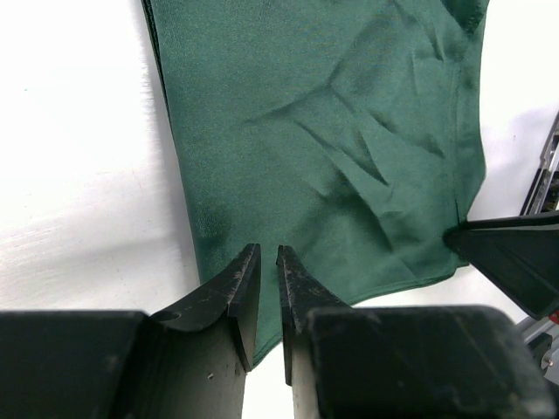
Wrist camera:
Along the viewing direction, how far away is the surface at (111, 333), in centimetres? About 3 centimetres
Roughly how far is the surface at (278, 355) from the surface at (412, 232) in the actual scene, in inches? About 5 inches
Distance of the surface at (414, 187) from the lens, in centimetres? About 26 centimetres
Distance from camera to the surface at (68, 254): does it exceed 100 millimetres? Yes
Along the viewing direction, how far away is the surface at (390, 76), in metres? About 0.22 metres
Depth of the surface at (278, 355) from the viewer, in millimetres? About 235 millimetres
